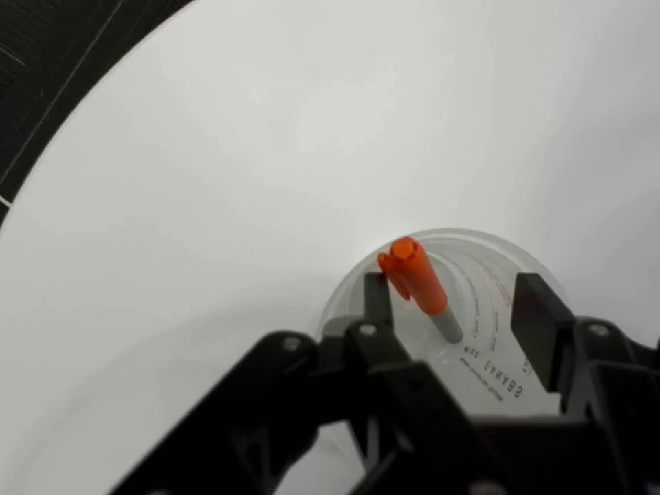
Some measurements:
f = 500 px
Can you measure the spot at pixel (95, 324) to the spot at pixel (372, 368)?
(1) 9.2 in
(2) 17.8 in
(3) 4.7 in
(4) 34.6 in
1

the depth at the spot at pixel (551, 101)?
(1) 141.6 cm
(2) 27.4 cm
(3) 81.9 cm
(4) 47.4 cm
2

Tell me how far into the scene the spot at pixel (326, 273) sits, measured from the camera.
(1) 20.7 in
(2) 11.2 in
2

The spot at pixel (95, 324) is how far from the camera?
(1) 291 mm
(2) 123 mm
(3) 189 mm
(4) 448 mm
1

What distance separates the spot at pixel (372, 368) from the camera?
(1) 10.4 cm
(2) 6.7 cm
1

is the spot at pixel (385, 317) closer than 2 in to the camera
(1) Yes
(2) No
2

